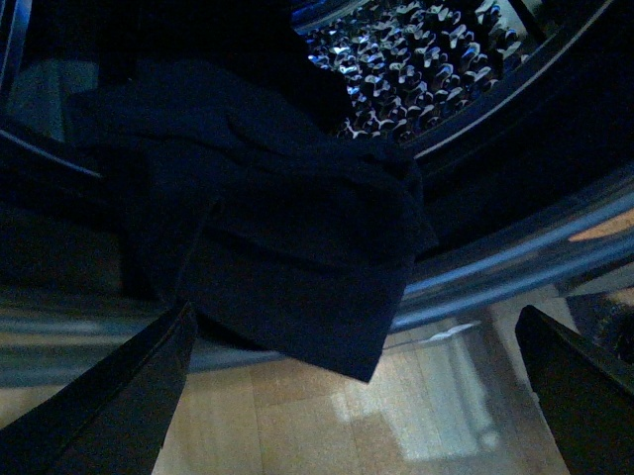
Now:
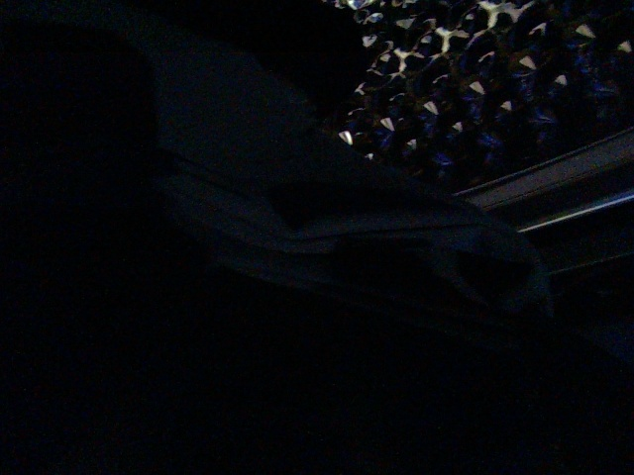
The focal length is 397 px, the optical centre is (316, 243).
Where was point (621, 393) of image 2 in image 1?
on the gripper
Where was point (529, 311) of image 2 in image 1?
on the gripper
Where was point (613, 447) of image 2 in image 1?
on the gripper
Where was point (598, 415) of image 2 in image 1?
on the gripper
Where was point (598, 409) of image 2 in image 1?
on the gripper
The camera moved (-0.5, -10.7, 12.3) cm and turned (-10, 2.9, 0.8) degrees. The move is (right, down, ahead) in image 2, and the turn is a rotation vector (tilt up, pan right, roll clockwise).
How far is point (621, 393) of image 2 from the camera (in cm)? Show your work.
Same point in image 1: it moves with the camera, so can't triangulate
Estimated depth ~ 6.5 cm
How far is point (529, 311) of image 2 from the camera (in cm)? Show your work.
Same point in image 1: it moves with the camera, so can't triangulate
Estimated depth ~ 10.0 cm
